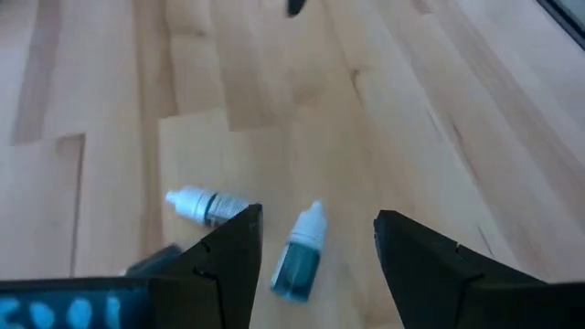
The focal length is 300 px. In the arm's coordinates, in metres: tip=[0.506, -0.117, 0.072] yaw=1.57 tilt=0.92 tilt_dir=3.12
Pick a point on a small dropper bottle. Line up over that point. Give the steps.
Small dropper bottle: pixel (293, 278)
Spot straight below the gripper: (315, 247)
Error right in the image ≈ -0.010 m
Error up in the image ≈ -0.013 m
Image right, in the arm's axes = (cos(yaw), sin(yaw)) = (cos(1.57), sin(1.57)) = (0.001, 1.000)
Image up, in the arm's axes = (-sin(yaw), cos(yaw)) = (-1.000, 0.001)
Move = error right × image right + error up × image up = -0.010 × (0.001, 1.000) + (-0.013) × (-1.000, 0.001) = (0.013, -0.010) m
New position = tip + move = (0.506, -0.117) + (0.013, -0.010) = (0.519, -0.127) m
Length of the move = √(0.013² + (-0.010)²) = 0.016 m
Already lined up (within 0.02 m)? 0.016 < 0.02, so yes
